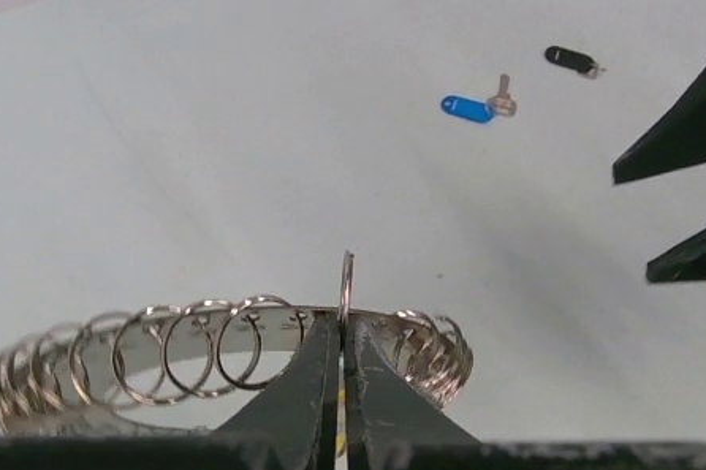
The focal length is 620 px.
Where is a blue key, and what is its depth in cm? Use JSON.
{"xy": [467, 109], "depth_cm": 56.3}
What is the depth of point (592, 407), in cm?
43.5
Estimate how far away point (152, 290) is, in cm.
45.5
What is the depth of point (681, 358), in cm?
45.9
